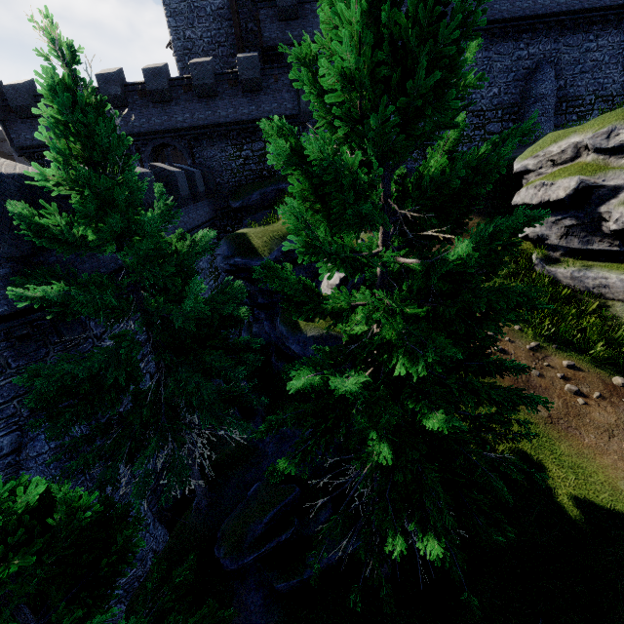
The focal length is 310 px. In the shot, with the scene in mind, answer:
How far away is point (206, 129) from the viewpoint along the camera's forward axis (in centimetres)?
2164

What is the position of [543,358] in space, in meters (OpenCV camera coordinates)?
(7.59, 1.52, 10.23)

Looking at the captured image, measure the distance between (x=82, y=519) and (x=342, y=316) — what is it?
5041 mm

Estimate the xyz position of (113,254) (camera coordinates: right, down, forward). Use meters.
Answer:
(-7.01, -2.02, 11.02)

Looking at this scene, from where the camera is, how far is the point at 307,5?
2108 centimetres

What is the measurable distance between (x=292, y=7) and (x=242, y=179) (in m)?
11.4

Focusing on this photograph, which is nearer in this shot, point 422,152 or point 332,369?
point 332,369

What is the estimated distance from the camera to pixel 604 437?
8023 millimetres

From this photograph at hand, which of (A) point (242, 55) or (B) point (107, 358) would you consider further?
(A) point (242, 55)

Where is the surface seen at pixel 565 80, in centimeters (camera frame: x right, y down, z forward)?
(1928, -1758, 2369)

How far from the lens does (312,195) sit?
3926 millimetres

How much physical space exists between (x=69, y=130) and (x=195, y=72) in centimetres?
1797

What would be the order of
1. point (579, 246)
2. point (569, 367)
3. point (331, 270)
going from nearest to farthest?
1. point (331, 270)
2. point (569, 367)
3. point (579, 246)

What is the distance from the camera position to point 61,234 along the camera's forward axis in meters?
6.21

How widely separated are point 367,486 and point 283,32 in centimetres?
2774

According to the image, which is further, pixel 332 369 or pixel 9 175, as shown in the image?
pixel 9 175

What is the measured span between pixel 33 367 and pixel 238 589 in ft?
25.3

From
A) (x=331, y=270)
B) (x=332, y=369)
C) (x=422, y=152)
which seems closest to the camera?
(x=331, y=270)

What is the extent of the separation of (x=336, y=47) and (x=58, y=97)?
6.11m

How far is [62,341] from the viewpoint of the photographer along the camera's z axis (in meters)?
9.23

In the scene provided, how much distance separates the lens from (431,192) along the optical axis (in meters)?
4.48

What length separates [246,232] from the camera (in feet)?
53.0

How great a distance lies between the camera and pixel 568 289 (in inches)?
485
